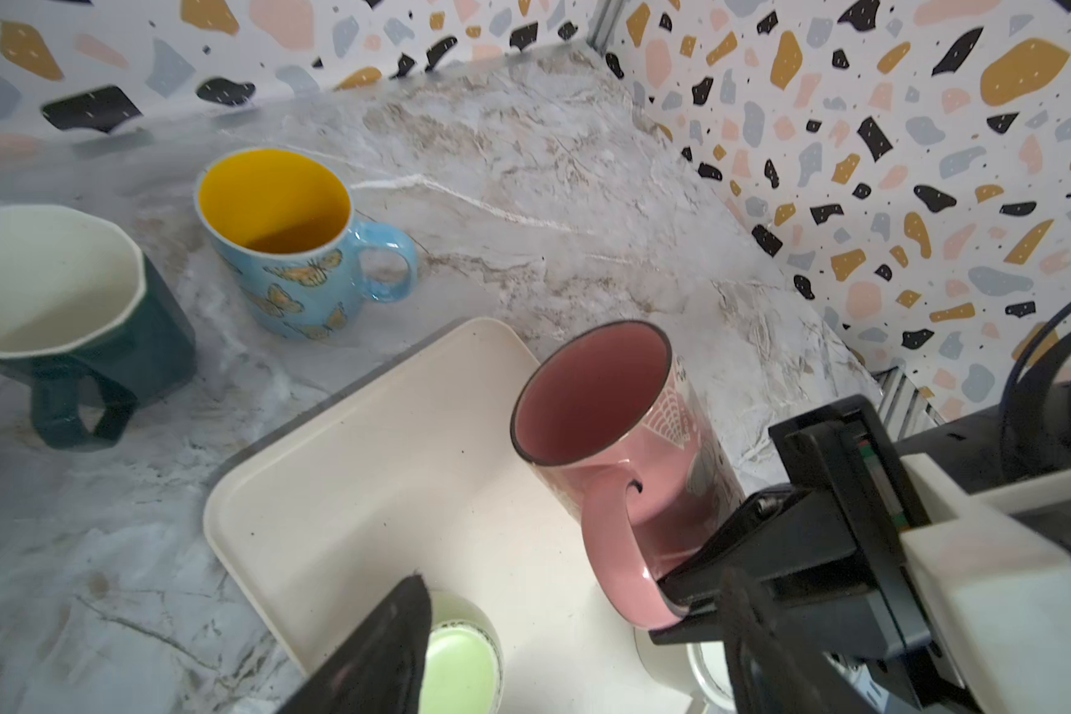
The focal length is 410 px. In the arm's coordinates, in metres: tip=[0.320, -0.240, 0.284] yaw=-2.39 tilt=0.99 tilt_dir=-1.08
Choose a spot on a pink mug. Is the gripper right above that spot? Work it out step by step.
Pink mug: pixel (665, 466)
Spot straight below the gripper: (441, 597)
Error right in the picture ≈ 0.060 m
Error up in the picture ≈ 0.045 m
Picture right, in the arm's axes = (cos(yaw), sin(yaw)) = (cos(-2.39), sin(-2.39)) = (-0.731, -0.683)
Picture up, in the arm's axes = (-sin(yaw), cos(yaw)) = (0.683, -0.731)
Move = error right × picture right + error up × picture up = 0.060 × (-0.731, -0.683) + 0.045 × (0.683, -0.731) = (-0.013, -0.074) m
New position = tip + move = (0.320, -0.240) + (-0.013, -0.074) = (0.307, -0.314) m
Distance to move = √((-0.013)² + (-0.074)²) = 0.075 m
Lined up (within 0.02 m)? 0.075 ≥ 0.02, so no
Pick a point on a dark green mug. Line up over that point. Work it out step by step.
Dark green mug: pixel (94, 337)
Spot straight below the gripper: (441, 597)
Error right in the picture ≈ -0.195 m
Error up in the picture ≈ 0.109 m
Picture right, in the arm's axes = (cos(yaw), sin(yaw)) = (cos(-2.39), sin(-2.39)) = (-0.731, -0.683)
Picture up, in the arm's axes = (-sin(yaw), cos(yaw)) = (0.683, -0.731)
Move = error right × picture right + error up × picture up = -0.195 × (-0.731, -0.683) + 0.109 × (0.683, -0.731) = (0.217, 0.054) m
New position = tip + move = (0.320, -0.240) + (0.217, 0.054) = (0.537, -0.186) m
Distance to move = √(0.217² + 0.054²) = 0.224 m
Lined up before moving (within 0.02 m)? 0.224 ≥ 0.02, so no
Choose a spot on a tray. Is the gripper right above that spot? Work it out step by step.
Tray: pixel (398, 486)
Spot straight below the gripper: (441, 597)
Error right in the picture ≈ -0.044 m
Error up in the picture ≈ 0.074 m
Picture right, in the arm's axes = (cos(yaw), sin(yaw)) = (cos(-2.39), sin(-2.39)) = (-0.731, -0.683)
Picture up, in the arm's axes = (-sin(yaw), cos(yaw)) = (0.683, -0.731)
Move = error right × picture right + error up × picture up = -0.044 × (-0.731, -0.683) + 0.074 × (0.683, -0.731) = (0.083, -0.024) m
New position = tip + move = (0.320, -0.240) + (0.083, -0.024) = (0.403, -0.264) m
Distance to move = √(0.083² + (-0.024)²) = 0.086 m
Lined up (within 0.02 m)? 0.086 ≥ 0.02, so no
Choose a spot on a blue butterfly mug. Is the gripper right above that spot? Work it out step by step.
Blue butterfly mug: pixel (287, 230)
Spot straight below the gripper: (441, 597)
Error right in the picture ≈ -0.152 m
Error up in the picture ≈ 0.233 m
Picture right, in the arm's axes = (cos(yaw), sin(yaw)) = (cos(-2.39), sin(-2.39)) = (-0.731, -0.683)
Picture up, in the arm's axes = (-sin(yaw), cos(yaw)) = (0.683, -0.731)
Move = error right × picture right + error up × picture up = -0.152 × (-0.731, -0.683) + 0.233 × (0.683, -0.731) = (0.270, -0.067) m
New position = tip + move = (0.320, -0.240) + (0.270, -0.067) = (0.590, -0.307) m
Distance to move = √(0.270² + (-0.067)²) = 0.278 m
Lined up (within 0.02 m)? 0.278 ≥ 0.02, so no
